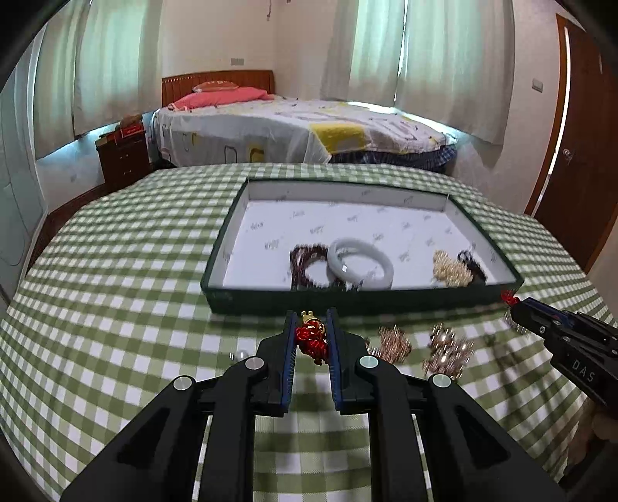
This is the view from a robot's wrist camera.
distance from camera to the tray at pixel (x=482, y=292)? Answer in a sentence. It's about 7.4 inches away.
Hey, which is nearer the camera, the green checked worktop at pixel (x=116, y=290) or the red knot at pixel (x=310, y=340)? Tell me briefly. The red knot.
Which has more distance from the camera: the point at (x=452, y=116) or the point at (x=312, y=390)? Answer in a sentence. It's the point at (x=452, y=116).
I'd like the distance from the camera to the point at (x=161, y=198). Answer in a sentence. It's about 13.4 inches away.
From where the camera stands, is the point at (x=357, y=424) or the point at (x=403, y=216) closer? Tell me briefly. Should be the point at (x=357, y=424).
